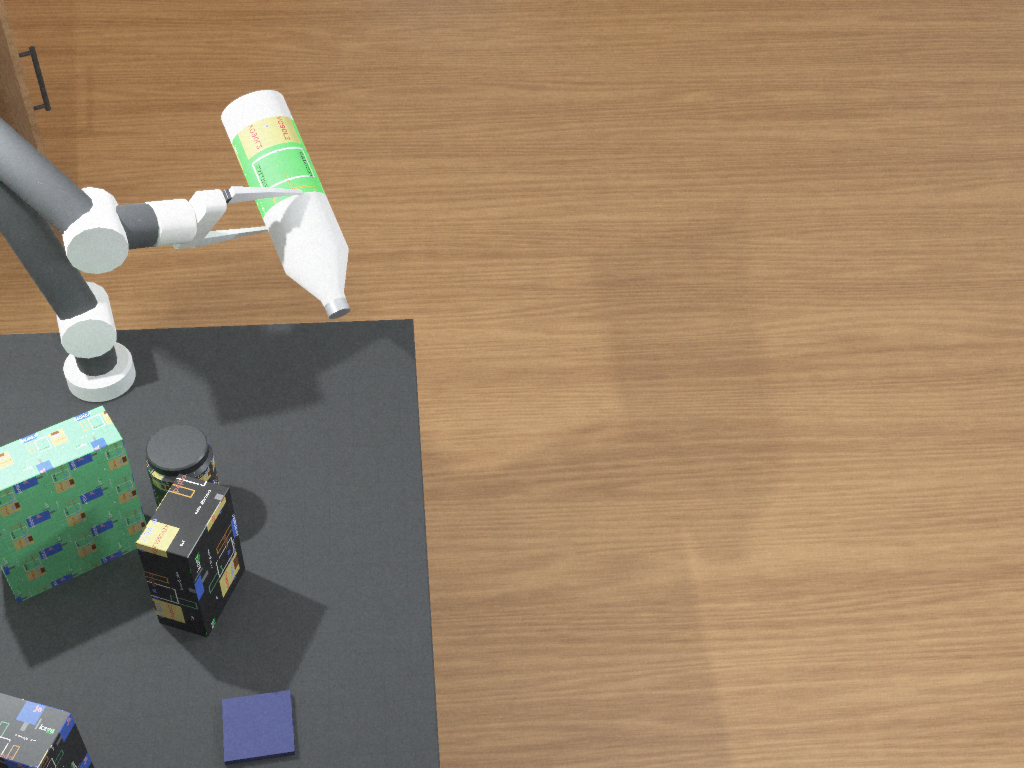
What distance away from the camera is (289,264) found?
5.462 ft

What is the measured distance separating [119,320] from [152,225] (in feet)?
4.163

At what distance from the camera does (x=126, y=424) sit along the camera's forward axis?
1743 mm

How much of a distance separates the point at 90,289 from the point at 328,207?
1.072ft

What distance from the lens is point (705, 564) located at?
2.376m

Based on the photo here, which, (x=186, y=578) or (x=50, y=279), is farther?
(x=50, y=279)

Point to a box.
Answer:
(65, 503)

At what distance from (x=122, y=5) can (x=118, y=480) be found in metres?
2.444

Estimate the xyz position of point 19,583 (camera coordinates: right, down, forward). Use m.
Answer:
(-0.579, 0.235, 1.526)

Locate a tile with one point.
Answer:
[258, 727]

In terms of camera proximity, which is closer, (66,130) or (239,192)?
(239,192)

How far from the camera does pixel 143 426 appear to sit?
174.2 centimetres

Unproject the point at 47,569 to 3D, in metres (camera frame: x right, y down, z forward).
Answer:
(-0.550, 0.220, 1.538)

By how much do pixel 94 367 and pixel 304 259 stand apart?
337 mm

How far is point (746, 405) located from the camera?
2648 mm

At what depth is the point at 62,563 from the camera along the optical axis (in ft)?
5.072

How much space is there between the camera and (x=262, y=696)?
1467mm

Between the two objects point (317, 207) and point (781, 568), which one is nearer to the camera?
point (317, 207)

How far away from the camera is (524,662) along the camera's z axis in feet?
7.294
